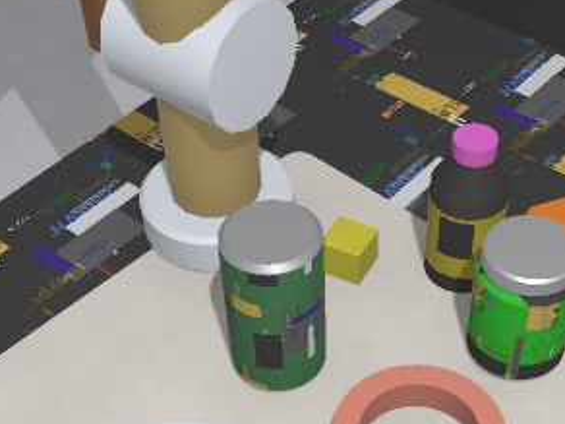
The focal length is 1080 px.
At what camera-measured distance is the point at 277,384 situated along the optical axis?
0.716 meters

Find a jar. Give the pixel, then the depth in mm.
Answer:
(523,297), 669 mm

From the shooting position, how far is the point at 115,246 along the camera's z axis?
83.8 cm

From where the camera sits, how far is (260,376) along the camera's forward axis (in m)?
0.714

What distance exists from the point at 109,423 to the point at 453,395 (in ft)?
0.754

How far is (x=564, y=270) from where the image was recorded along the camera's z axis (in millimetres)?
663

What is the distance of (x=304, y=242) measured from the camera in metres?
0.657

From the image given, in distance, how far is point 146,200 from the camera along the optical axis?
2.700 feet

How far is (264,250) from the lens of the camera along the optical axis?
653mm

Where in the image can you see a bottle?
(463, 206)

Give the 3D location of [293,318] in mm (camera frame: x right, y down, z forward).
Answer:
(7, 67, 675)

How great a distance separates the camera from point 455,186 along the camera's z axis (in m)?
0.729

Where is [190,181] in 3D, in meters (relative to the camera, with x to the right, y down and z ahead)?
(-0.067, -0.022, 0.785)

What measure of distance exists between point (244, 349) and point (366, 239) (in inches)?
5.45
